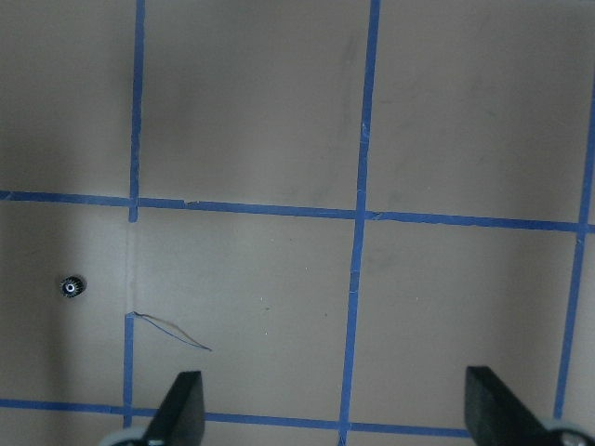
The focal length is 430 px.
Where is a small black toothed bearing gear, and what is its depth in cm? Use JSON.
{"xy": [72, 285], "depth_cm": 46.9}
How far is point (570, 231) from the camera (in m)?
0.461
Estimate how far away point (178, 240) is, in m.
0.469
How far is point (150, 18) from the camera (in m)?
0.447
